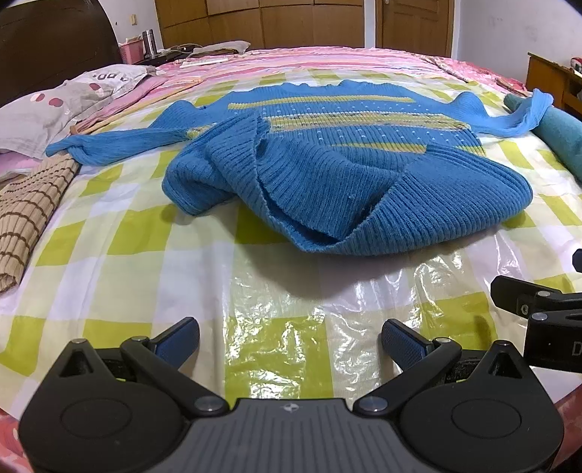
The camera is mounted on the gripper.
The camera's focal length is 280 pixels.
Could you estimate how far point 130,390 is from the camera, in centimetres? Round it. Maybe 5 centimetres.
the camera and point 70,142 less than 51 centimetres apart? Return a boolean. true
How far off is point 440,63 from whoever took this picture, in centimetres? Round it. That's 78 centimetres.
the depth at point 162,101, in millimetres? Roughly 569 millimetres from the viewpoint.
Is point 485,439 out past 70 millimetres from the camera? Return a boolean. false
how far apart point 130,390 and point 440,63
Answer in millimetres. It comes to 1173 millimetres.
